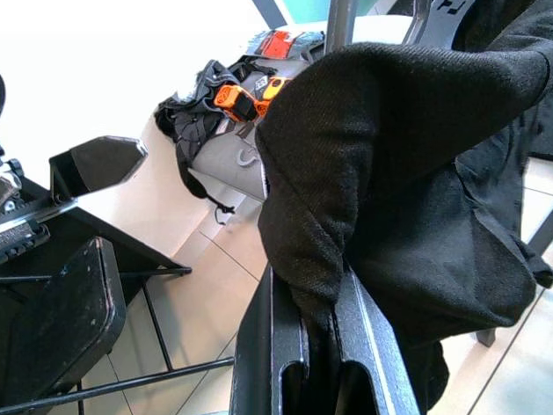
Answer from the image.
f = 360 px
Depth-wise, which is further back, point <350, 178> or point <517, 391>?
point <517, 391>
Give the range difference of point <232, 13> relative to point <272, 134>. (Unit: inches)
roughly 38.1 in
Which is closer: point <166, 262>, point <338, 194>?
point <338, 194>
What's the distance to point <337, 277> from the camera position? (Unit: inches)
roughly 2.7 in
